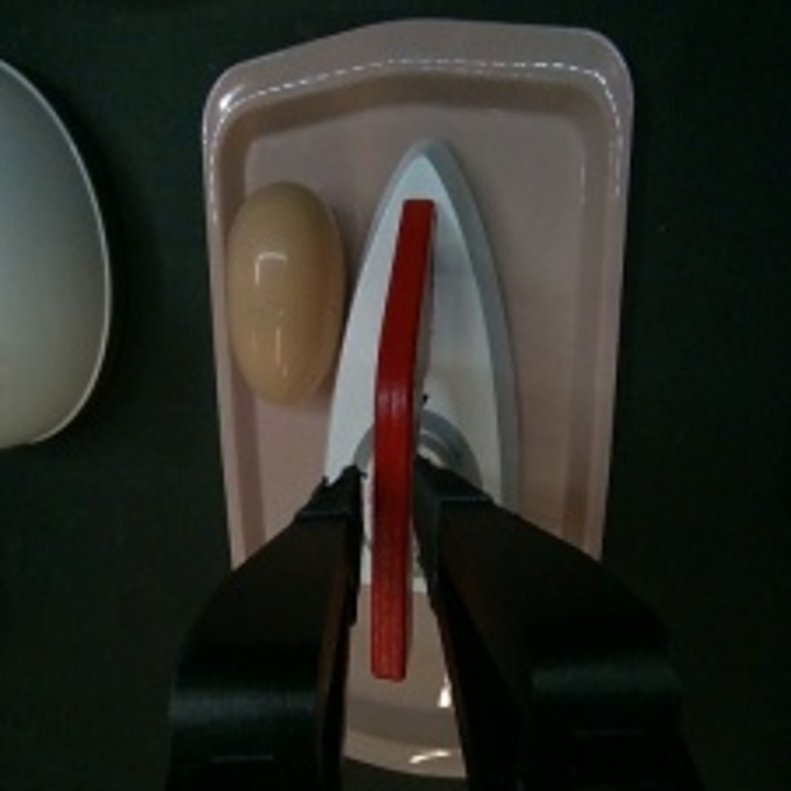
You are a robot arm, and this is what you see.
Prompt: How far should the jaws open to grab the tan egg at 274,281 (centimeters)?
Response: 4.3 cm.

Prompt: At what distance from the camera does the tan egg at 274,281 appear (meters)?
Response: 0.189 m.

